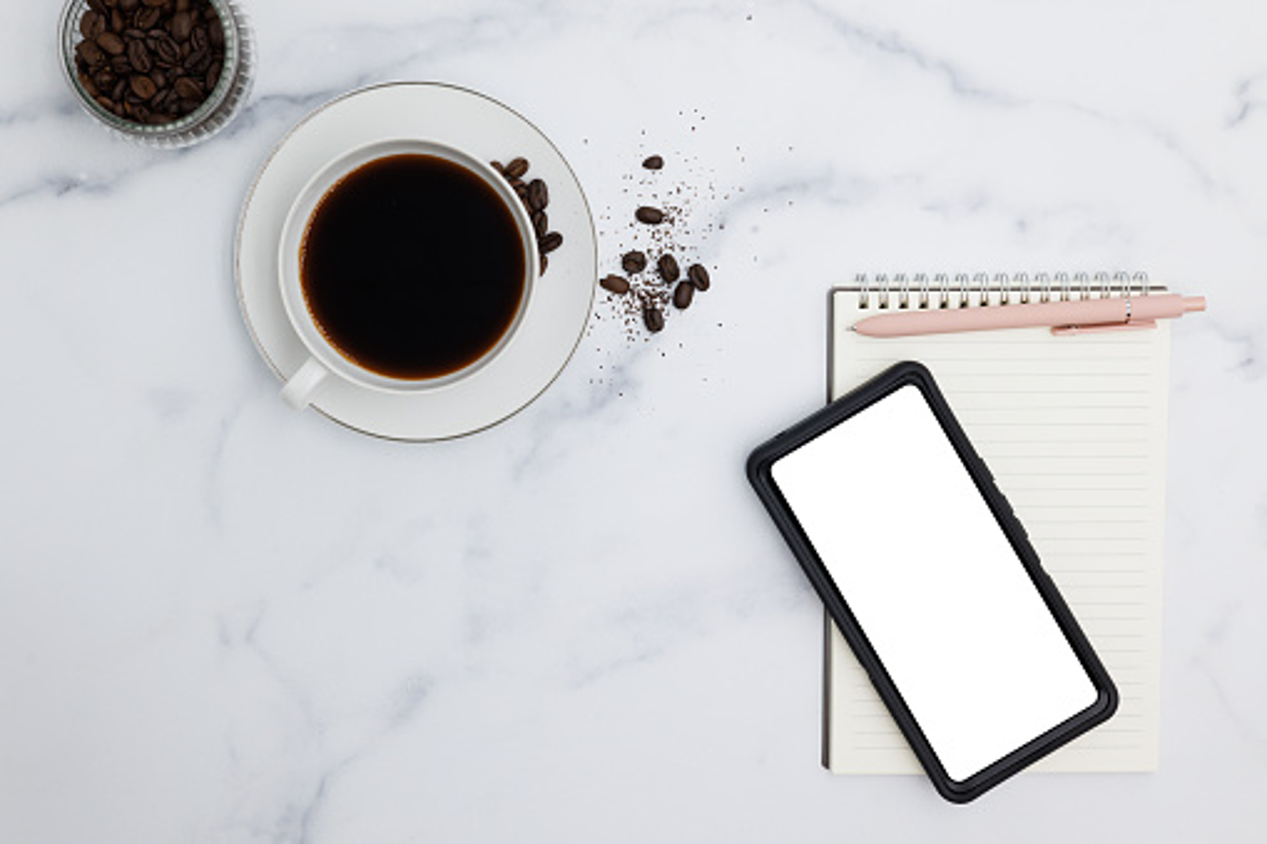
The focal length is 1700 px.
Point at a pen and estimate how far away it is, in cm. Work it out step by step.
Position in the image: (1036, 317)
Edge pixels: (855, 327), (1203, 307)
Apparent span = √((1203 − 855)² + (327 − 307)²) = 349 px
Actual span ≈ 14.6 cm
Distance from the camera = focal length × actual span ÷ apparent span = 1700 × 14.6 ÷ 349 = 71.1 cm
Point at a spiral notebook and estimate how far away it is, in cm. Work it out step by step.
Position in the image: (1049, 479)
Edge pixels: (1024, 280), (1049, 768)
Apparent span = √((1049 − 1024)² + (768 − 280)²) = 489 px
Actual span ≈ 20.8 cm
Distance from the camera = focal length × actual span ÷ apparent span = 1700 × 20.8 ÷ 489 = 72.3 cm
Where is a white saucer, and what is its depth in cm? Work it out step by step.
Position in the image: (479, 140)
Edge pixels: (309, 115), (536, 397)
Apparent span = √((536 − 309)² + (397 − 115)²) = 362 px
Actual span ≈ 14.6 cm
Distance from the camera = focal length × actual span ÷ apparent span = 1700 × 14.6 ÷ 362 = 68.6 cm
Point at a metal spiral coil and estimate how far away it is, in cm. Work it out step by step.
Position in the image: (991, 290)
Edge pixels: (860, 292), (1151, 285)
Apparent span = √((1151 − 860)² + (292 − 285)²) = 291 px
Actual span ≈ 12.4 cm
Distance from the camera = focal length × actual span ÷ apparent span = 1700 × 12.4 ÷ 291 = 72.4 cm
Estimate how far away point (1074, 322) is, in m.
0.713
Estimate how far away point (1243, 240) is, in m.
0.733
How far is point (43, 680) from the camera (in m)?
0.719
